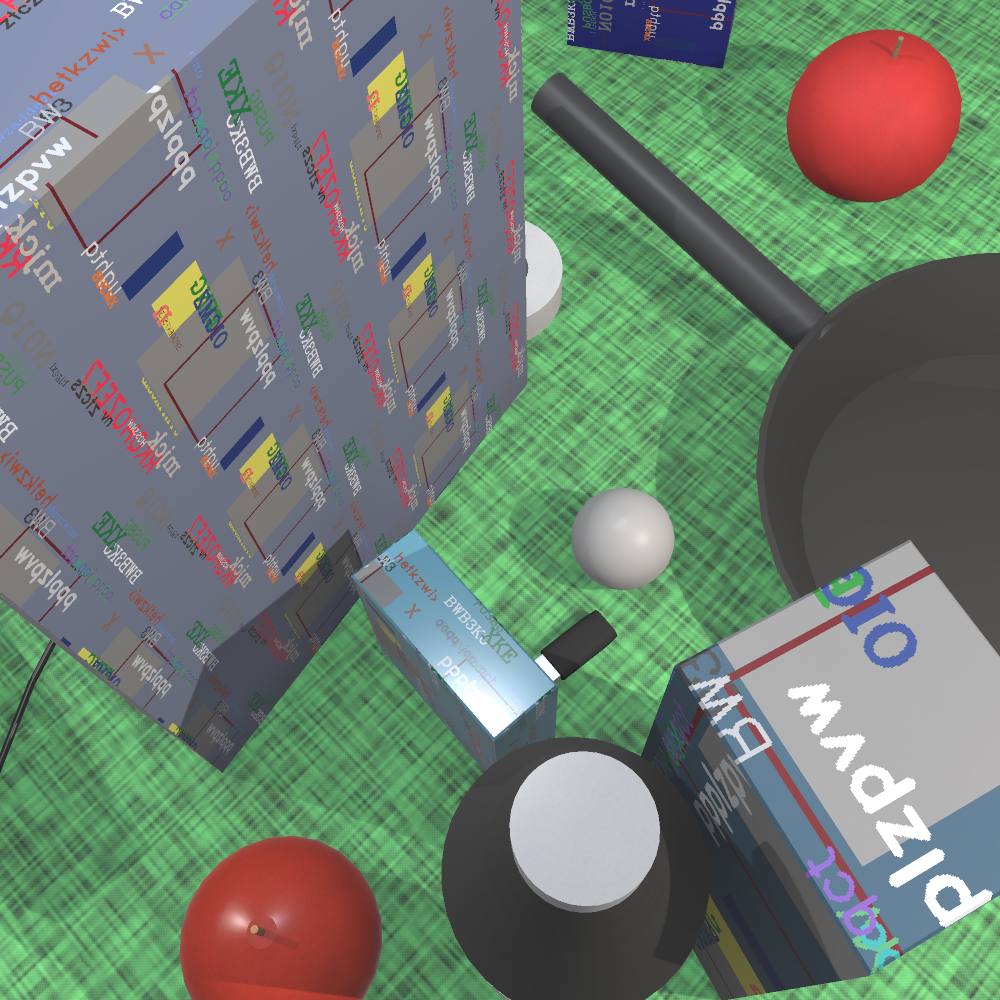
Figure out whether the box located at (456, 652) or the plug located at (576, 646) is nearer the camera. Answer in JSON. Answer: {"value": "box"}
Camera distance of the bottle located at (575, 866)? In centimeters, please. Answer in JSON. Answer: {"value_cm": 21}
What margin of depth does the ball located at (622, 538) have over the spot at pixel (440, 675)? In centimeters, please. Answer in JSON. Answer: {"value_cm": 7}
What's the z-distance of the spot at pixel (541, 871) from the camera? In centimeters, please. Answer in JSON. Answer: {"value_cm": 21}
